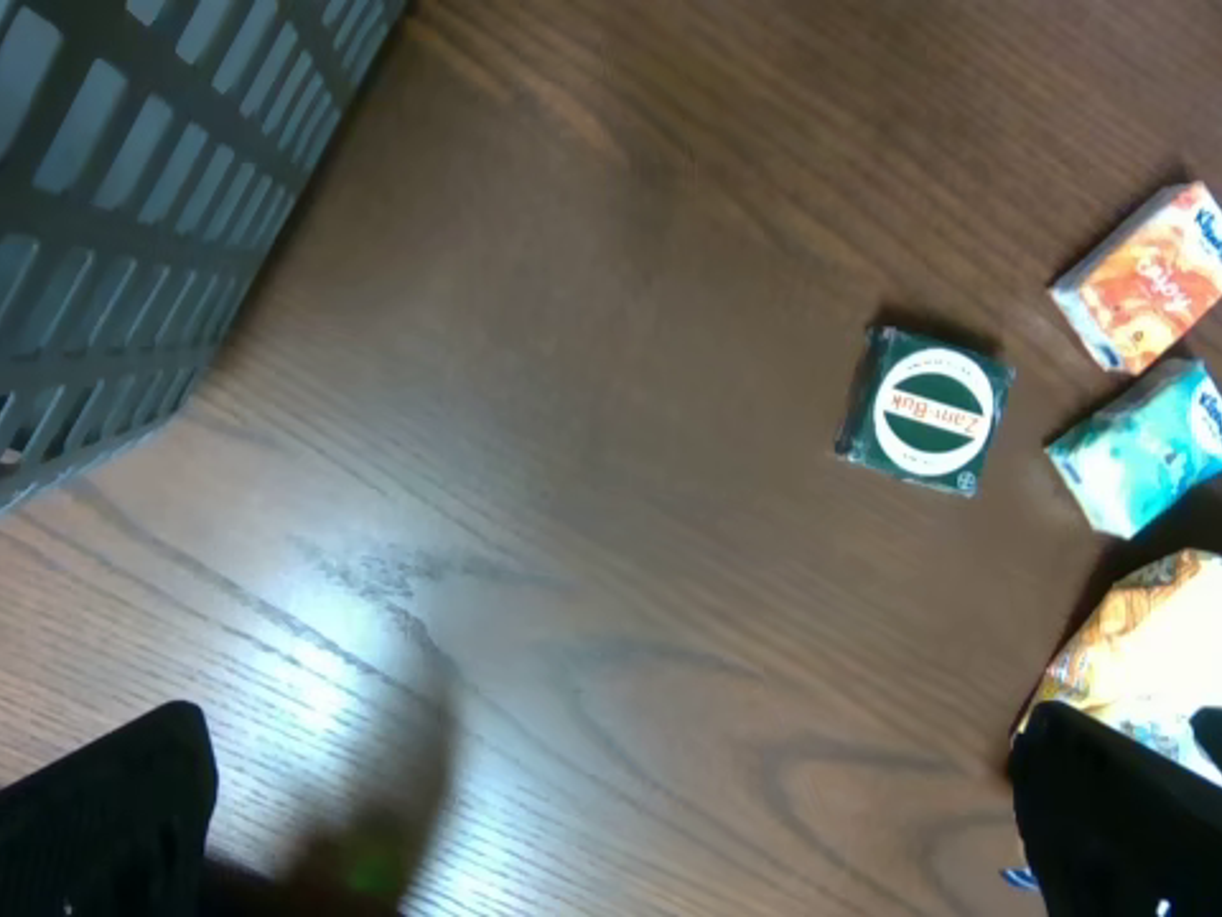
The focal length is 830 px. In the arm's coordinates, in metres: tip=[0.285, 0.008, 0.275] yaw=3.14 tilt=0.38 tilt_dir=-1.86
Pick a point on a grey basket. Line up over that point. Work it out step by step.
Grey basket: pixel (100, 164)
Where the gripper would land: (534, 476)
Offset right in the picture: about -0.094 m
Offset up in the picture: about 0.087 m
Picture right, in the arm's axes = (cos(yaw), sin(yaw)) = (cos(3.14), sin(3.14)) = (-1.000, 0.002)
Picture up, in the arm's axes = (-sin(yaw), cos(yaw)) = (-0.002, -1.000)
Move = offset right * picture right + offset up * picture up = -0.094 * (-1.000, 0.002) + 0.087 * (-0.002, -1.000) = (0.094, -0.087) m
Target = tip + move = (0.285, 0.008) + (0.094, -0.087) = (0.379, -0.079) m
Distance to move = sqrt(0.094^2 + (-0.087)^2) = 0.128 m
Lined up before the move (within 0.02 m)? 0.128 >= 0.02, so no
